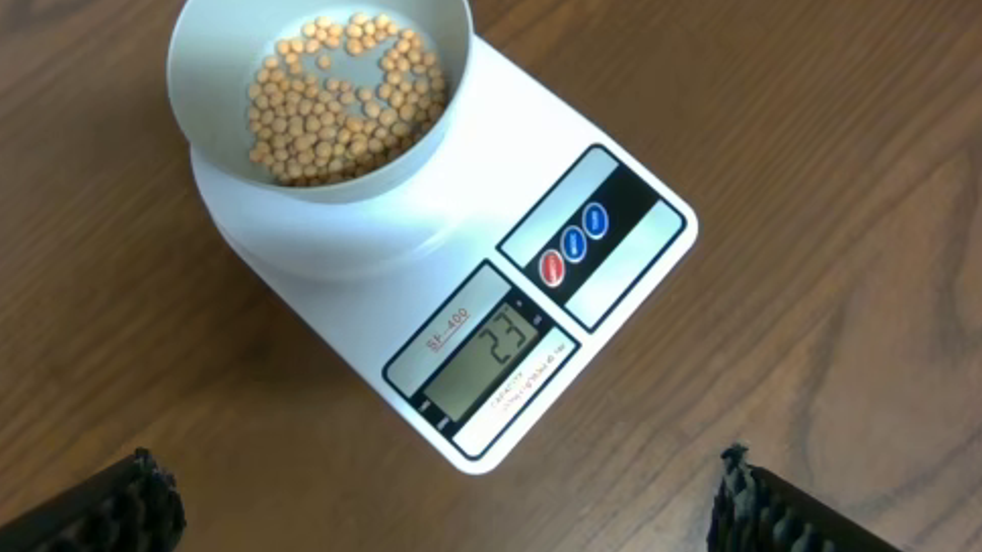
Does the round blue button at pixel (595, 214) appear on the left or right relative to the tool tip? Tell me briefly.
Looks like right.
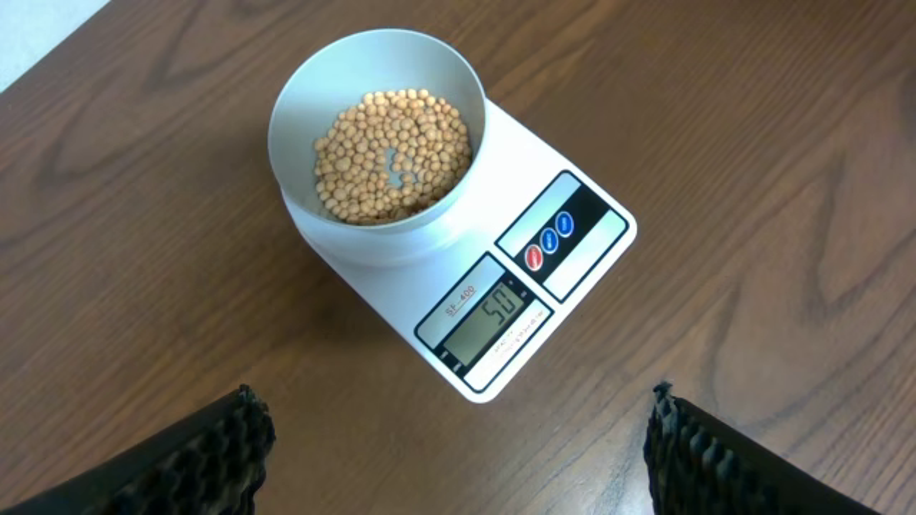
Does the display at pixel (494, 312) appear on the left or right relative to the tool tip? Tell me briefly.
Looks like right.
